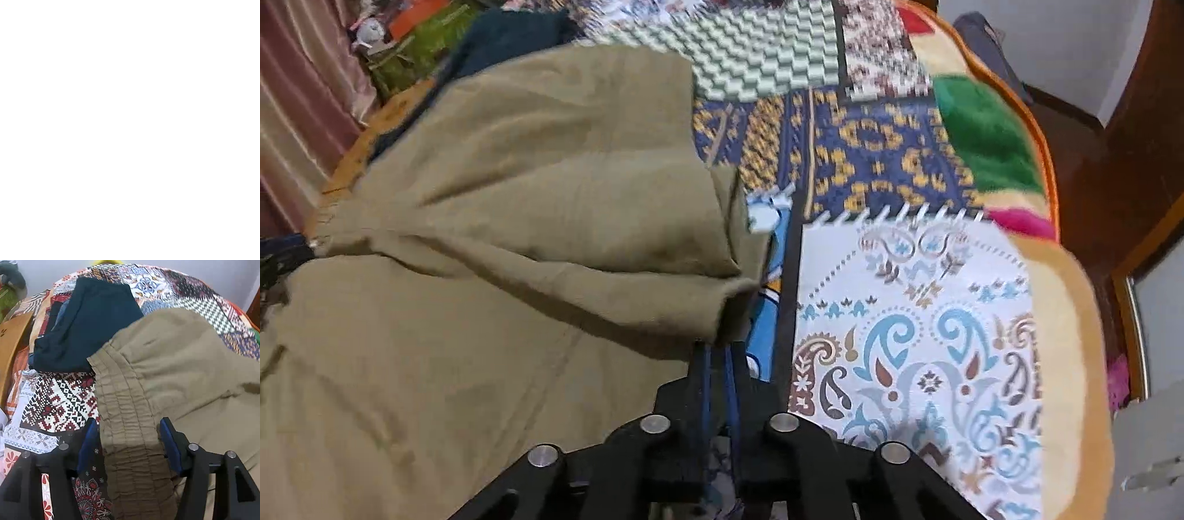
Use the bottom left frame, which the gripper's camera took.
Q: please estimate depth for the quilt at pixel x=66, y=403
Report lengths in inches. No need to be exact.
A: 9
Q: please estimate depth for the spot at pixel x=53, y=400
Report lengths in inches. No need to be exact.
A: 10
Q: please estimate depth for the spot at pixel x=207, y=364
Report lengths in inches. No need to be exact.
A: 6
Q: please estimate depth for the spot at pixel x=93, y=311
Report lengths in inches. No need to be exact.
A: 11
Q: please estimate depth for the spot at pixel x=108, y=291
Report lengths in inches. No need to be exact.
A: 13
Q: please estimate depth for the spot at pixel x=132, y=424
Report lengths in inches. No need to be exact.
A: 4
